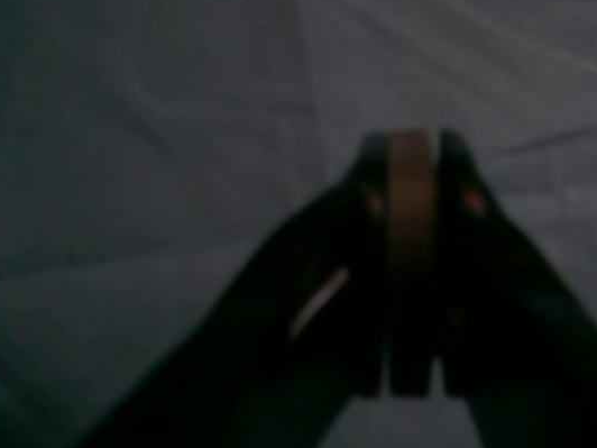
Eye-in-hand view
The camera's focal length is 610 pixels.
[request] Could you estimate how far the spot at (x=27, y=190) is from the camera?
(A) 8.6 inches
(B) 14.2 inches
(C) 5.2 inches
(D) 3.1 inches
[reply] A
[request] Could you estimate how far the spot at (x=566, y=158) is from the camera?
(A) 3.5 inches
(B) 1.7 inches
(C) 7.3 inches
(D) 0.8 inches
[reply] C
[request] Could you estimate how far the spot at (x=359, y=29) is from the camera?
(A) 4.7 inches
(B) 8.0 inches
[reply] B
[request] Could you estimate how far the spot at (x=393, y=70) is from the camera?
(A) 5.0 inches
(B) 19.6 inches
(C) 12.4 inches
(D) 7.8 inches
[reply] D
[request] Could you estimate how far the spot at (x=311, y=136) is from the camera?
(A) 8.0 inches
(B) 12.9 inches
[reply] A
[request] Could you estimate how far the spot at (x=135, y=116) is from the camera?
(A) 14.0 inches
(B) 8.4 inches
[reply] B
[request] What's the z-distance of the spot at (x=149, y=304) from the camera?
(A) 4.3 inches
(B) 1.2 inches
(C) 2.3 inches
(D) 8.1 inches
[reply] D
